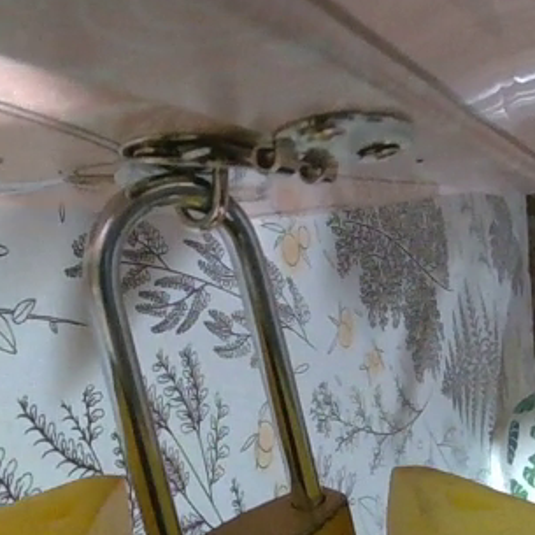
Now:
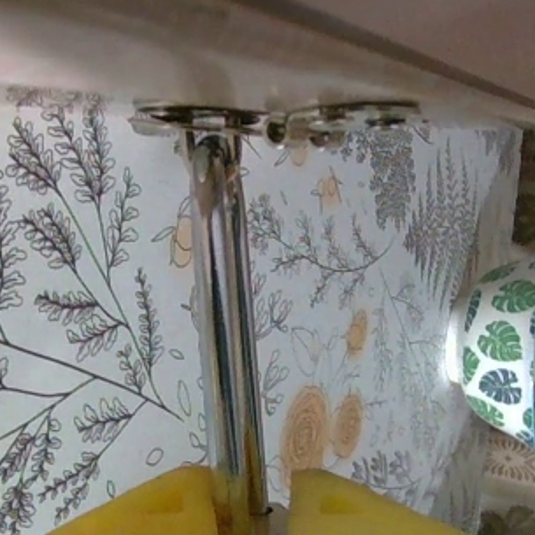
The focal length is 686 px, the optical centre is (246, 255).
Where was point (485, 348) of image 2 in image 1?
[531, 479]
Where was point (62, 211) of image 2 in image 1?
[172, 445]
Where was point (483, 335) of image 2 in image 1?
[527, 467]
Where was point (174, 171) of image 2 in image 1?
[252, 383]
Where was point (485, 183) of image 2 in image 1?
[502, 310]
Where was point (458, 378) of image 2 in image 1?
hidden
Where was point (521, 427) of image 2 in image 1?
out of view
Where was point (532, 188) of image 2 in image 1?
out of view
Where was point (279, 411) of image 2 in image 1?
out of view
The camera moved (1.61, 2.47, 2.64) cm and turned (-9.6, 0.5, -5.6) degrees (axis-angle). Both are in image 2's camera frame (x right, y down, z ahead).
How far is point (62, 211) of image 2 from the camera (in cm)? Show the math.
Same point in image 1: (172, 445)
Lens distortion: small
Corrected for the turn = (172, 445) rotated by (9.6, -0.5, 5.6) degrees = (156, 318)
Shift in y = 318 - 211 = 107 px
Pixels from centre = 318 - 255 = 63 px
Depth = (focal length · move down - pixels from centre · move ahead) / shift = (686 · 2.47 - 63 · 2.64) / 107 = (1694.42 - 166.32) / 107 = 1528.1 / 107 = 14.3 cm
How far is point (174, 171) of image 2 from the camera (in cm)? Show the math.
Same point in image 1: (252, 383)
Lens distortion: small
Corrected for the turn = (252, 383) rotated by (9.6, -0.5, 5.6) degrees = (239, 266)
Shift in y = 266 - 171 = 95 px
Pixels from centre = 266 - 255 = 11 px
Depth = (focal length · move down - pixels from centre · move ahead) / shift = (686 · 2.47 - 11 · 2.64) / 95 = (1694.42 - 29.04) / 95 = 1665.38 / 95 = 17.5 cm
